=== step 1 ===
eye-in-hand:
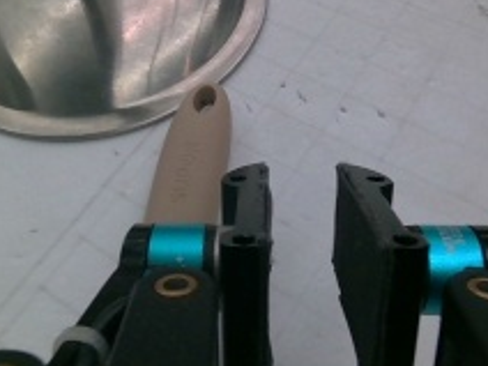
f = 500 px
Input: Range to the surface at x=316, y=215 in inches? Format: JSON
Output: {"result_in": 6.6}
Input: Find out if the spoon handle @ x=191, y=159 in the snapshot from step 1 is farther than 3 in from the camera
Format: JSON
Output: {"result": true}
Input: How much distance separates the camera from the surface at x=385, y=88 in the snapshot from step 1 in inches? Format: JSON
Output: {"result_in": 7.6}
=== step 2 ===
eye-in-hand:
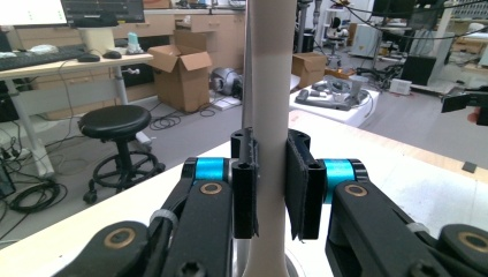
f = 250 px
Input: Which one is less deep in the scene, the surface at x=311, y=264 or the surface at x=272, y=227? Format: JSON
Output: {"result": "surface at x=272, y=227"}
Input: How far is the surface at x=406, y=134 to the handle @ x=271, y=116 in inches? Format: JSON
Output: {"result_in": 94.7}
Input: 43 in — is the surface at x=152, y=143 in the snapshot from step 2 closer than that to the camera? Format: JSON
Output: {"result": false}
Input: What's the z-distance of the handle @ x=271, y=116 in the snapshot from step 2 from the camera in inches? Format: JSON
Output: {"result_in": 3.6}
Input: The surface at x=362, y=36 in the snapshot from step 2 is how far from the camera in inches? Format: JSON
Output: {"result_in": 162.9}
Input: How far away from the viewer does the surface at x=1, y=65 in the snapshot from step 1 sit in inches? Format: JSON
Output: {"result_in": 7.9}
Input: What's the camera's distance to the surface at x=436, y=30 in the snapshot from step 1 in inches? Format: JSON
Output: {"result_in": 8.1}
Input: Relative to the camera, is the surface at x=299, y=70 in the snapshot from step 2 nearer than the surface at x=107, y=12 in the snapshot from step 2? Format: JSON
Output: {"result": false}
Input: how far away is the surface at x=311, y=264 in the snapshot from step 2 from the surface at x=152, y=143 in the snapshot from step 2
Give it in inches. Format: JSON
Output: {"result_in": 68.4}
